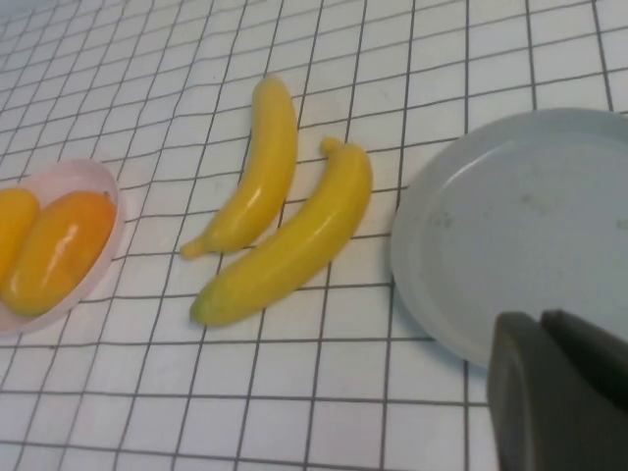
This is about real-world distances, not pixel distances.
Going straight from point (485, 82) to point (121, 130) covers 0.375 meters.
Taking point (485, 82) as the reference, point (394, 21) is farther away by 0.078 meters.
The camera sees point (308, 185) at a depth of 0.478 meters.
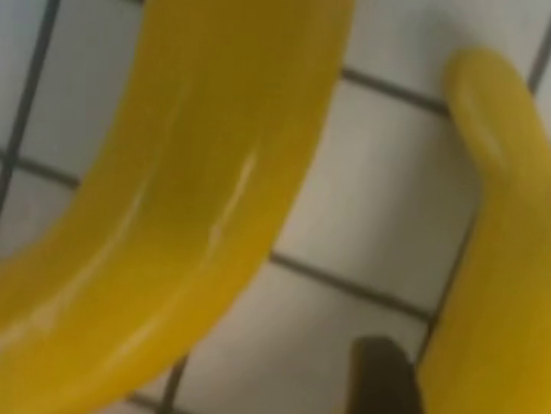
Going straight from point (152, 46) to point (417, 243) covers 0.068 meters.
Taking point (152, 46) as the reference, point (25, 183) is farther away by 0.033 meters.
The camera sees point (417, 243) at a depth of 0.191 meters.
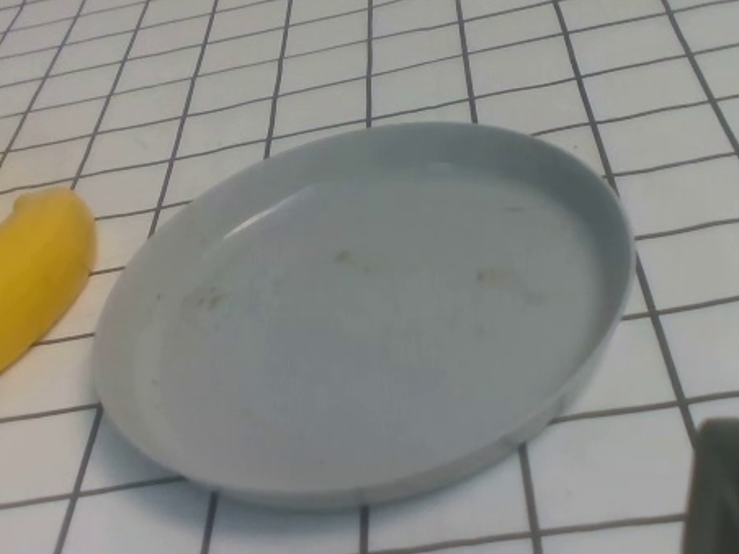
Going straight from point (386, 211) to point (437, 365) covers 0.092 meters.
Taking point (630, 381) as the reference, point (386, 211) is farther away by 0.095 meters.
The camera sees point (152, 280) at a depth of 0.386 meters.
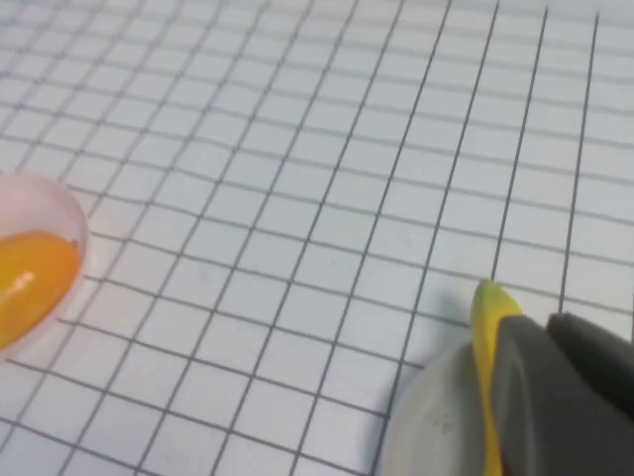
Going straight from point (117, 162) to point (102, 325) covers 0.177 meters.
Taking point (367, 329) as the reference, point (360, 168) is farther away by 0.089 meters.
The camera sees point (56, 228) at a depth of 0.507 meters.
